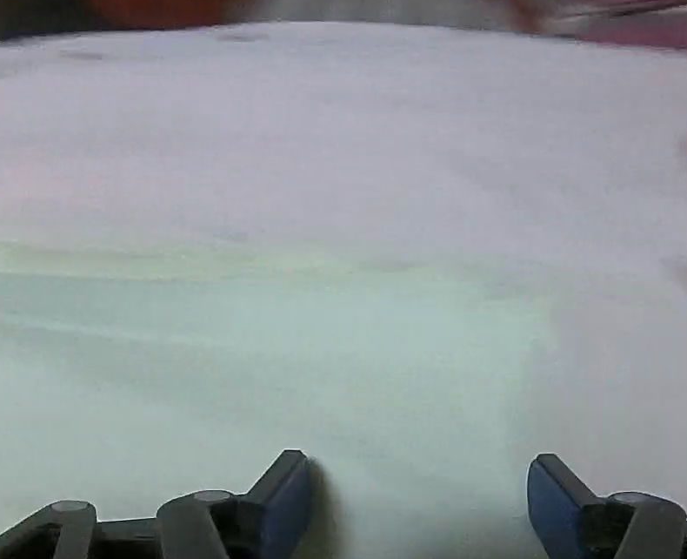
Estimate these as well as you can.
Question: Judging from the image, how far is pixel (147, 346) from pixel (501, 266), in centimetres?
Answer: ~13.2 cm

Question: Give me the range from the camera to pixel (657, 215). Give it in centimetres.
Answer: That's 26.8 cm.

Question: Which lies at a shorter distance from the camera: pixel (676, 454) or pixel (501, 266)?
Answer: The closer one is pixel (676, 454).

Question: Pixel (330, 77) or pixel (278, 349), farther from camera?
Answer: pixel (330, 77)

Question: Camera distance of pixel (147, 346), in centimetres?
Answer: It's 18.6 cm away.

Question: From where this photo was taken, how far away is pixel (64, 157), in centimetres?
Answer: 29.8 cm from the camera.

